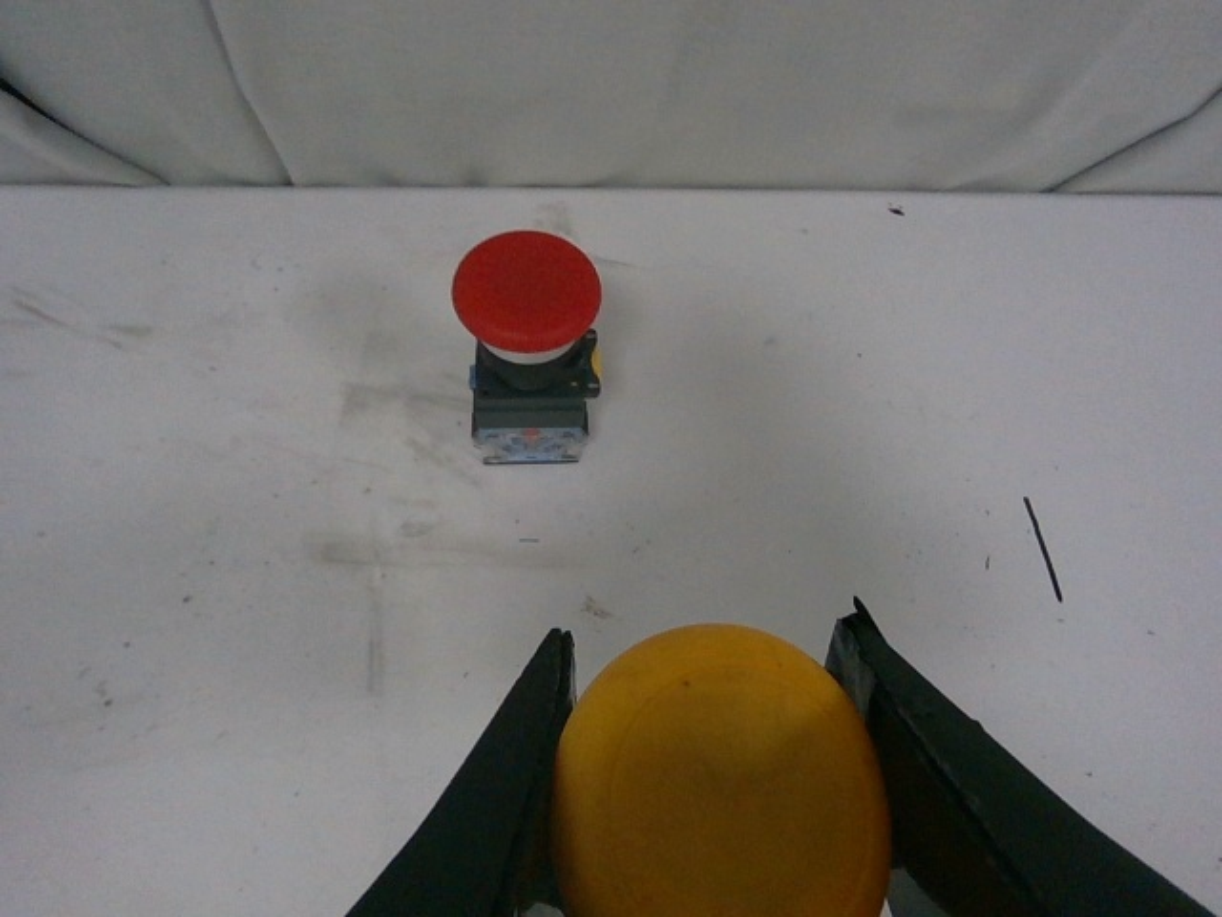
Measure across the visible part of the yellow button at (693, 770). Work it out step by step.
Physical size ≈ 3.4 cm
Edge pixels: (556, 770), (879, 770)
Size in pixels = 879 − 556 = 323 px
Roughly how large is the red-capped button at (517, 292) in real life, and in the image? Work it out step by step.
Physical size ≈ 3.8 cm
Edge pixels: (453, 292), (600, 292)
Size in pixels = 600 − 453 = 147 px
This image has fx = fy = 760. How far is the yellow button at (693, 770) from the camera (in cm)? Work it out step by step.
Depth = focal length × physical size ÷ size in pixels = 760 × 3.4 ÷ 323 = 8.0 cm
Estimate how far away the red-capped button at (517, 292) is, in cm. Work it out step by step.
Depth = focal length × physical size ÷ size in pixels = 760 × 3.8 ÷ 147 = 19.6 cm
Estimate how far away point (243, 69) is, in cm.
23.8
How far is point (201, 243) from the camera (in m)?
0.29
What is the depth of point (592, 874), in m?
0.07
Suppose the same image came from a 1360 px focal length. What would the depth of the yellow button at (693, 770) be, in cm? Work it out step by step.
Depth = focal length × physical size ÷ size in pixels = 1360 × 3.4 ÷ 323 = 14.3 cm
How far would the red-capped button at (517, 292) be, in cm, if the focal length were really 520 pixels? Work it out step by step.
Depth = focal length × physical size ÷ size in pixels = 520 × 3.8 ÷ 147 = 13.4 cm
